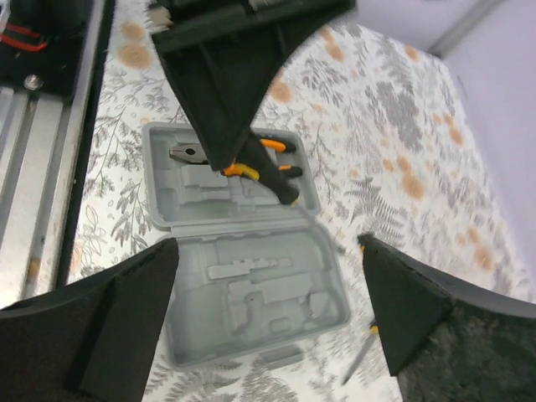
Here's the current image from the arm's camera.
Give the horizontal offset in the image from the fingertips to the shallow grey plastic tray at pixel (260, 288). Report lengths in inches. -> 0.4 in to the left, roughly.
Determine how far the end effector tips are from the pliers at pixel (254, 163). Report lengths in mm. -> Close to 86 mm.
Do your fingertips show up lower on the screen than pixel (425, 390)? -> No.
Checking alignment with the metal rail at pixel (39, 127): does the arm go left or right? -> Left for the metal rail at pixel (39, 127).
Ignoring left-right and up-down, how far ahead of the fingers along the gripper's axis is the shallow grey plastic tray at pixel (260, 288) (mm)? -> The shallow grey plastic tray at pixel (260, 288): 68 mm.
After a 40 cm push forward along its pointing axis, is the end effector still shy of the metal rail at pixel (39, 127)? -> no
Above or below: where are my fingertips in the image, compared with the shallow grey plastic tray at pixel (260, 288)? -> In the image, the fingertips are above the shallow grey plastic tray at pixel (260, 288).
